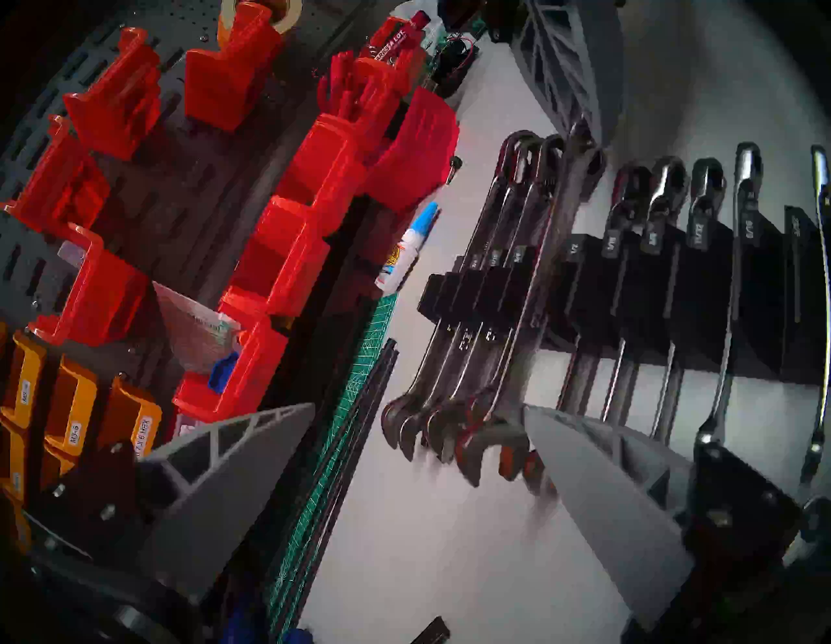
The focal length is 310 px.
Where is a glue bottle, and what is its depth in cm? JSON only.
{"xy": [405, 251], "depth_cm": 33.1}
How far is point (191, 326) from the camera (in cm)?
31.1
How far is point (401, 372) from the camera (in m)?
0.28
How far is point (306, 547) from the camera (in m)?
0.28
